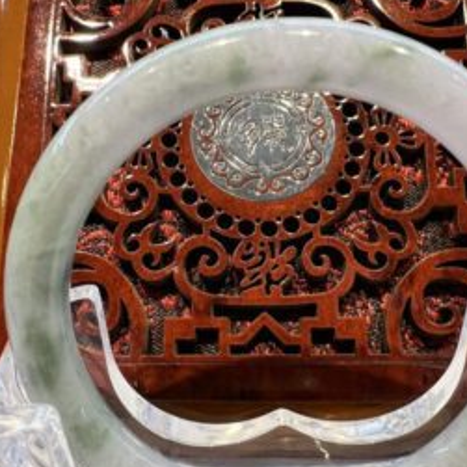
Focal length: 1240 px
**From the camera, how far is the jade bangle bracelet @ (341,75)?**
The jade bangle bracelet @ (341,75) sits about 6.3 inches away.

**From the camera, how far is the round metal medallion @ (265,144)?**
The round metal medallion @ (265,144) sits about 8.6 inches away.

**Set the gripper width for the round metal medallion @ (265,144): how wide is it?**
Around 1.0 inches across.

